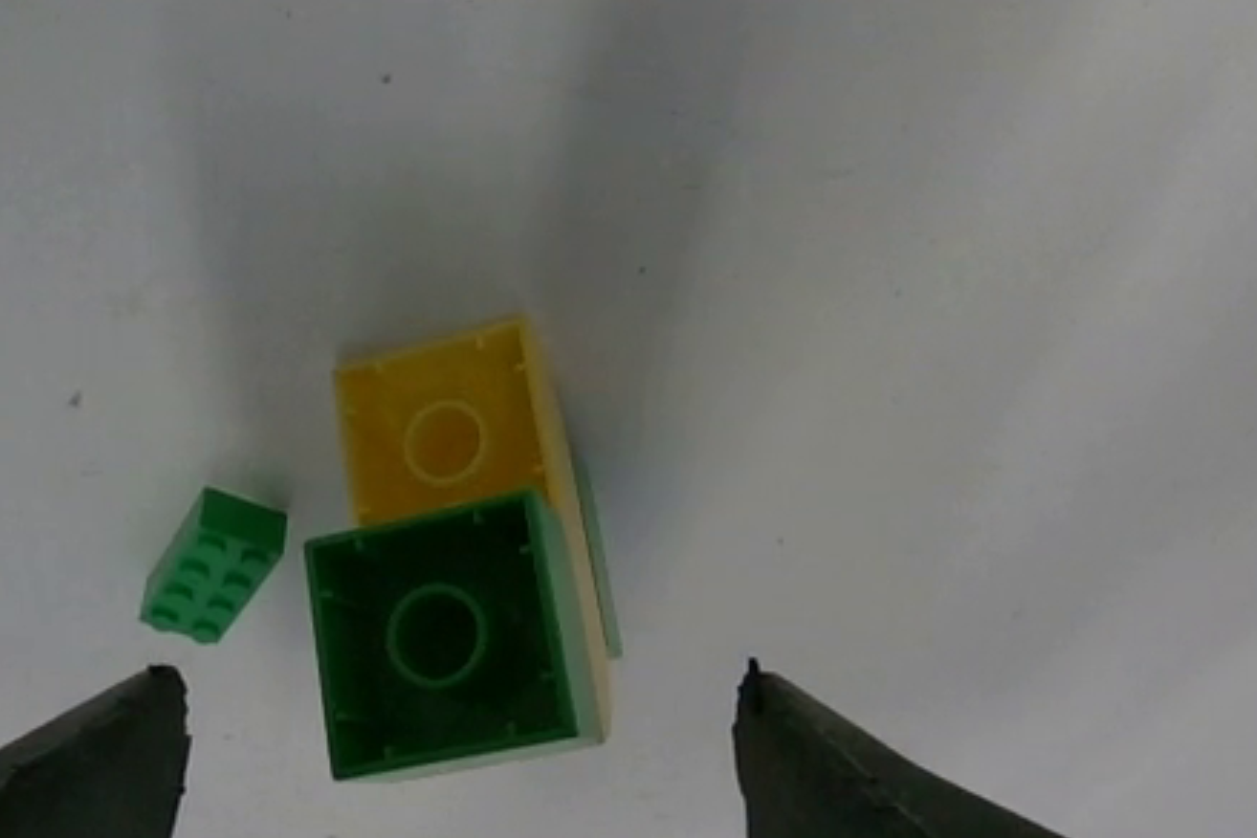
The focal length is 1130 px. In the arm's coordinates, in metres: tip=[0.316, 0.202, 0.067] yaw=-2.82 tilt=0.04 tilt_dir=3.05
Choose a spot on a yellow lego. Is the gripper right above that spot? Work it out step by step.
Yellow lego: pixel (446, 426)
Spot straight below the gripper: (456, 687)
Gap right in the image ≈ -0.001 m
Gap up in the image ≈ 0.010 m
Image right, in the arm's axes = (cos(yaw), sin(yaw)) = (cos(-2.82), sin(-2.82)) = (-0.949, -0.316)
Image up, in the arm's axes = (-sin(yaw), cos(yaw)) = (0.316, -0.949)
Move = gap right · image right + gap up · image up = -0.001 · (-0.949, -0.316) + 0.010 · (0.316, -0.949) = (0.004, -0.009) m
New position = tip + move = (0.316, 0.202) + (0.004, -0.009) = (0.320, 0.193) m
Length of the move = √(0.004² + (-0.009)²) = 0.010 m
Lined up (within 0.02 m)? 0.010 < 0.02, so yes
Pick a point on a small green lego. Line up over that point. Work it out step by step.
Small green lego: pixel (213, 563)
Spot straight below the gripper: (456, 687)
Gap right in the image ≈ -0.043 m
Gap up in the image ≈ -0.027 m (as if seen from straight overhead; perspective puts the point's pixel above the landing spot)
Image right, in the arm's axes = (cos(yaw), sin(yaw)) = (cos(-2.82), sin(-2.82)) = (-0.949, -0.316)
Image up, in the arm's axes = (-sin(yaw), cos(yaw)) = (0.316, -0.949)
Move = gap right · image right + gap up · image up = -0.043 · (-0.949, -0.316) + (-0.027) · (0.316, -0.949) = (0.032, 0.039) m
New position = tip + move = (0.316, 0.202) + (0.032, 0.039) = (0.348, 0.241) m
Length of the move = √(0.032² + 0.039²) = 0.050 m
Lined up already (within 0.02 m)? 0.050 ≥ 0.02, so no
